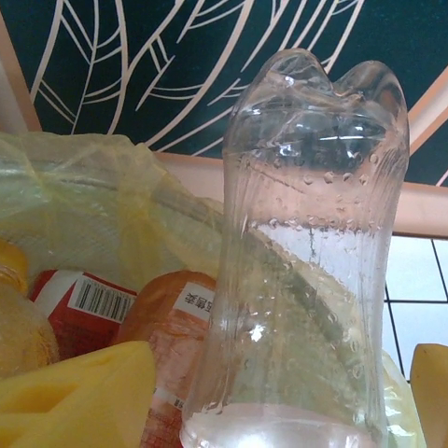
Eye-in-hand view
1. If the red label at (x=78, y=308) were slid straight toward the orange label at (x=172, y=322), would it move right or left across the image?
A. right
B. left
A
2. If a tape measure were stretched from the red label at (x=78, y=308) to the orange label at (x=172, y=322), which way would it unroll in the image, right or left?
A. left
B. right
B
